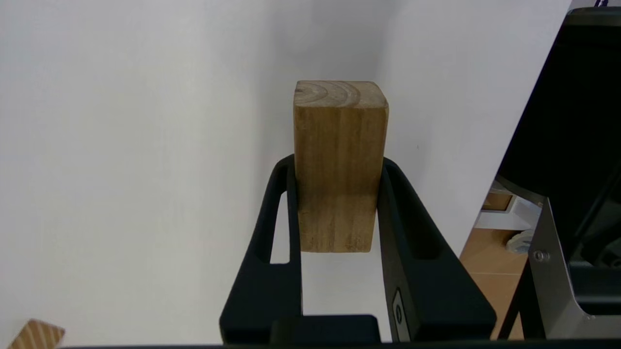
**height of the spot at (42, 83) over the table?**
0.0cm.

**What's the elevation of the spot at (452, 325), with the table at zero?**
14.2cm.

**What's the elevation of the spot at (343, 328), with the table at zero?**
14.2cm.

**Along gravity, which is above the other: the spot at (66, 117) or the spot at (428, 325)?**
The spot at (428, 325).

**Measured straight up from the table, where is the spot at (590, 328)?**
4.2cm.

